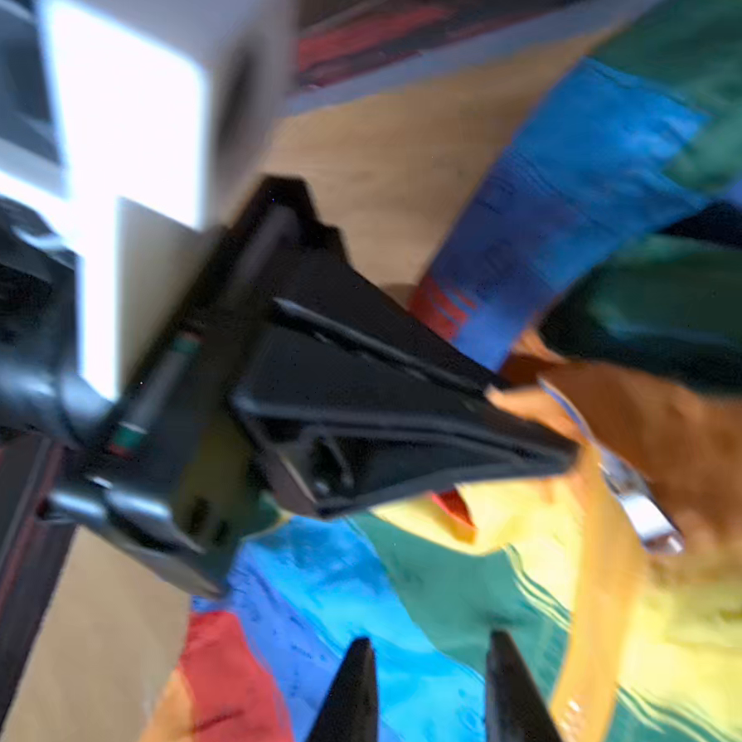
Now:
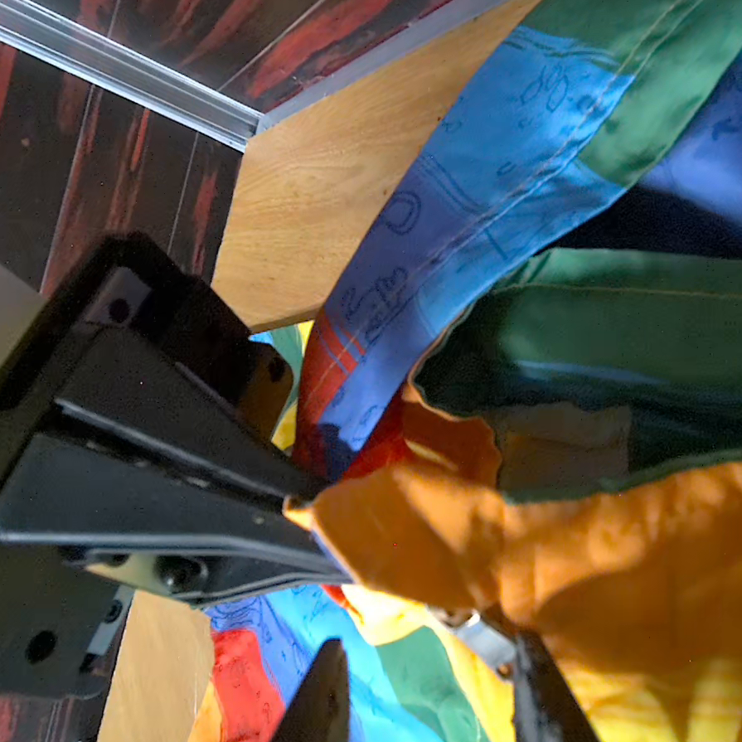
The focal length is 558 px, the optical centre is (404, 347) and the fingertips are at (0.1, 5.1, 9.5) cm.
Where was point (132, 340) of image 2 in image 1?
[332, 258]
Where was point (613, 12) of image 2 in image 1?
[679, 61]
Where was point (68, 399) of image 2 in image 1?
[288, 298]
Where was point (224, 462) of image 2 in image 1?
[429, 360]
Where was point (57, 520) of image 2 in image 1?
[299, 395]
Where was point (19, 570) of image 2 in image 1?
[227, 452]
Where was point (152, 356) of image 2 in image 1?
[352, 273]
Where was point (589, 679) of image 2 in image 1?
[709, 550]
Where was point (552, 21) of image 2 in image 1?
[622, 60]
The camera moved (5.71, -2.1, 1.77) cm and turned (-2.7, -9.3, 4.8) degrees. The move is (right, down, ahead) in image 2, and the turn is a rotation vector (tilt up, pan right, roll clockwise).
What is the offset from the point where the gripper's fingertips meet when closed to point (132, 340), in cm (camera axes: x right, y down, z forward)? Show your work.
In image 1: (332, 258)
Lens distortion: small
With the camera's turn undone = (332, 258) rotated by (2.7, 9.3, -4.8) degrees = (414, 234)
Parallax in x = 414 − 132 = 282 px
Pixels from centre = 414 − 404 = 10 px
Depth = (focal length × move right − pixels from centre × move ahead) ÷ parallax = (558 × 5.71 − 10 × 1.77) ÷ 282 = (3186.18 − 17.7) ÷ 282 = 3168.48 ÷ 282 = 11.2 cm
Right of the camera = (x − centre x) × depth ÷ focal length = (132 − 404) × 11.2 ÷ 558 = -5.5 cm
Down from the camera = (y − centre y) × depth ÷ focal length = (340 − 347) × 11.2 ÷ 558 = -0.1 cm
Offset = (right, down, depth) − fingertips = (-5.5, -0.1, 11.2) − (0.1, 5.1, 9.5) = (-5.6, -5.2, 1.7) cm
Between the fingers? no
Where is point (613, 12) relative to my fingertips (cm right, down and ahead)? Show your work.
In image 1: (679, 61)
Lens distortion: small
With the camera's turn undone = (679, 61) rotated by (2.7, 9.3, -4.8) degrees = (782, -33)
Parallax in x = 782 − 613 = 169 px
Pixels from centre = 782 − 404 = 378 px
Depth = (focal length × move right − pixels from centre × move ahead) ÷ parallax = (558 × 5.71 − 378 × 1.77) ÷ 169 = (3186.18 − 669.06) ÷ 169 = 2517.12 ÷ 169 = 14.9 cm
Right of the camera ≈ 5.6 cm
Down from the camera ≈ -8.4 cm
Offset = (right, down, depth) − fingertips = (5.6, -8.4, 14.9) − (0.1, 5.1, 9.5) = (5.5, -13.5, 5.4) cm
Between the fingers? no
